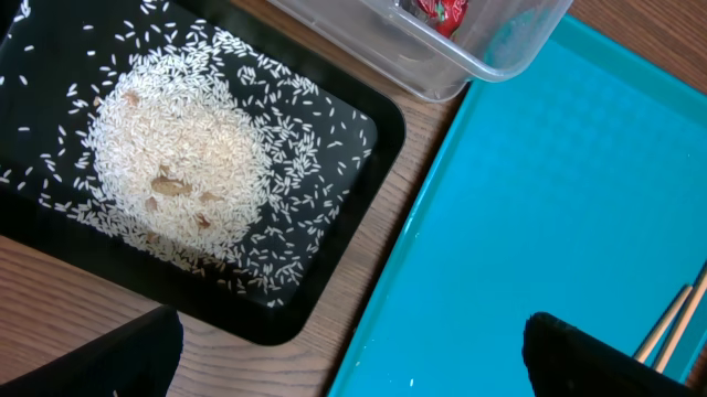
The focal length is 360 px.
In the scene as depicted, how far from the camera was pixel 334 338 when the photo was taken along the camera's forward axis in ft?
0.948

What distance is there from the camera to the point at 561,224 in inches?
11.86

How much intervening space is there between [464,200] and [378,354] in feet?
0.473

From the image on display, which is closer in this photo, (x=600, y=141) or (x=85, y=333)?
(x=85, y=333)

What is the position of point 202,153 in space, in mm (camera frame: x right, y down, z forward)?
(-107, -32, 253)

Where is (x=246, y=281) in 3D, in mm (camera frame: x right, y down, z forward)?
(-81, 62, 270)

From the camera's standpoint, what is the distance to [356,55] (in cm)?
25.8

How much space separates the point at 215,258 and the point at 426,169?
174 mm

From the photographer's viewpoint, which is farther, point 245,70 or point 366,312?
point 366,312

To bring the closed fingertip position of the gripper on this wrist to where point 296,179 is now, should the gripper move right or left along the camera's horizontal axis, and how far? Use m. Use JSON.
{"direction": "left", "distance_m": 0.042}

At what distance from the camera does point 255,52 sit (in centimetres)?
25.1

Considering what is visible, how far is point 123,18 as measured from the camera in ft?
0.777

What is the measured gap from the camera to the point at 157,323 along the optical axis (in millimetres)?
84

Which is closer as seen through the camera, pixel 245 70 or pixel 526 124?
pixel 245 70

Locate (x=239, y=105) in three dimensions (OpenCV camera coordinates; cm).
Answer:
(-8.2, -6.7, 25.3)

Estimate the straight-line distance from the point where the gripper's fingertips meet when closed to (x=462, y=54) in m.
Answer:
0.135

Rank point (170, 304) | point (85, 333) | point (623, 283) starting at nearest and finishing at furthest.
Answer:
point (170, 304), point (85, 333), point (623, 283)

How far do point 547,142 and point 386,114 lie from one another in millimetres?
141

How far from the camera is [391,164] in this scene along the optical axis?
238 millimetres

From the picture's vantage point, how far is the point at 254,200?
26.2cm

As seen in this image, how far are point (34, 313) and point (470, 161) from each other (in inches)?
13.39

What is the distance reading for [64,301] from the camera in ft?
0.839

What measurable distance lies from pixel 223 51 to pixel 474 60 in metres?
0.172

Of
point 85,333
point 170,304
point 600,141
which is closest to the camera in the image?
point 170,304

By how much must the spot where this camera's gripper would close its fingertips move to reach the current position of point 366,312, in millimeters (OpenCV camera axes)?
(10, 55, 185)

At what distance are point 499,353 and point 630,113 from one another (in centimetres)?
23.1

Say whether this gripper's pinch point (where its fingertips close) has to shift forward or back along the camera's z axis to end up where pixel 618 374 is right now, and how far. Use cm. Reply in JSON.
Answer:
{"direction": "back", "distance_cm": 3.2}
